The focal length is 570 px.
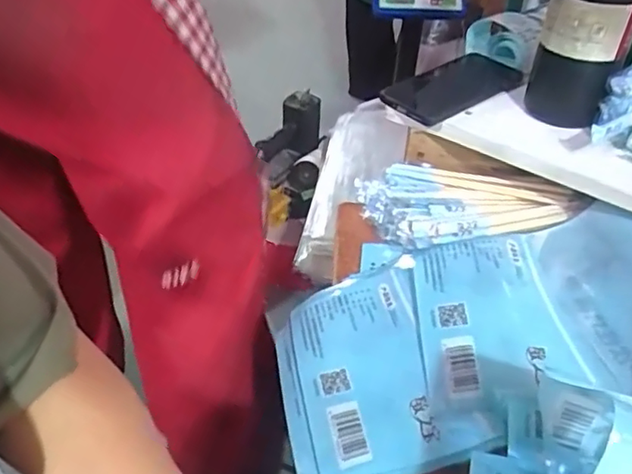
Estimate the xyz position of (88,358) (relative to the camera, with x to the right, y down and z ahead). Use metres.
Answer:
(-0.134, 0.072, 0.334)

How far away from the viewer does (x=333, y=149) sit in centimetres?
108.8

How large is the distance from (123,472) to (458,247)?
1.235 ft

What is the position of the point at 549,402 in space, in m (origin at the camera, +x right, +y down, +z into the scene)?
(0.147, 0.104, 0.358)

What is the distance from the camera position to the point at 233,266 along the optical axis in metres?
0.690

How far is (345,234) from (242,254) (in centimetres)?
12.8

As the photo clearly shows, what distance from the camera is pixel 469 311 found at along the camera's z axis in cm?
49.4

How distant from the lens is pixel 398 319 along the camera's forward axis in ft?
1.710

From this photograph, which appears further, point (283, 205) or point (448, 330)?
point (283, 205)

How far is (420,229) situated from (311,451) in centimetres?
24.8

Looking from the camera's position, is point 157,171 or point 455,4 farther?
point 455,4

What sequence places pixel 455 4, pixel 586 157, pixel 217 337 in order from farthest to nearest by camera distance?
1. pixel 455 4
2. pixel 217 337
3. pixel 586 157

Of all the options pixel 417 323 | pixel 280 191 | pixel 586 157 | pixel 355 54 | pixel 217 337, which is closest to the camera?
pixel 417 323

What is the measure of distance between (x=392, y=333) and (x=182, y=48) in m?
0.351

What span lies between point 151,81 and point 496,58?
15.94 inches

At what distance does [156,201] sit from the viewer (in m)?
0.610

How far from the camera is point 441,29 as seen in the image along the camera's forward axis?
1612 millimetres

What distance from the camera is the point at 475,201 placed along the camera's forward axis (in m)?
0.599

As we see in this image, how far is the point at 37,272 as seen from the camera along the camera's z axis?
33.3cm

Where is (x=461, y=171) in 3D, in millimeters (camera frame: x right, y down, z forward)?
(164, -74, 640)

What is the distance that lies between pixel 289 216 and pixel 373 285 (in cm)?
69.2

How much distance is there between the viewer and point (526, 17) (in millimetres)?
660

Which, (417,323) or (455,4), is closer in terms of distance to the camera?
(417,323)
